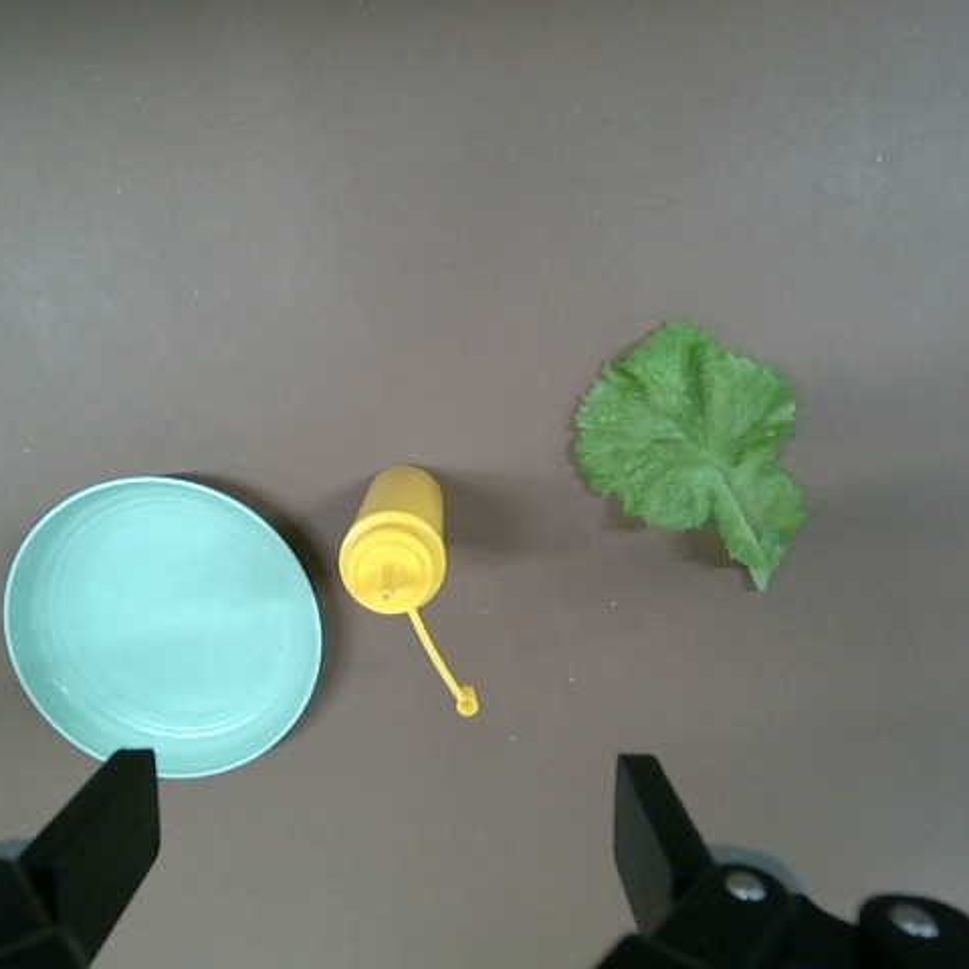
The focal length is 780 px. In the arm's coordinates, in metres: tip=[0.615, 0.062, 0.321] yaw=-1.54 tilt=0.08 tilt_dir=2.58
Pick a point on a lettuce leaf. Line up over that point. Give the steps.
Lettuce leaf: at (687, 437)
Spot straight below the gripper: (434, 547)
Error right in the picture ≈ 0.144 m
Error up in the picture ≈ 0.034 m
Picture right, in the arm's axes = (cos(yaw), sin(yaw)) = (cos(-1.54), sin(-1.54)) = (0.031, -1.000)
Picture up, in the arm's axes = (-sin(yaw), cos(yaw)) = (1.000, 0.031)
Move = error right * picture right + error up * picture up = 0.144 * (0.031, -1.000) + 0.034 * (1.000, 0.031) = (0.038, -0.143) m
Target = tip + move = (0.615, 0.062) + (0.038, -0.143) = (0.653, -0.081) m
Length of the move = sqrt(0.038^2 + (-0.143)^2) = 0.148 m
Lined up before the move (within 0.02 m)? 0.148 >= 0.02, so no
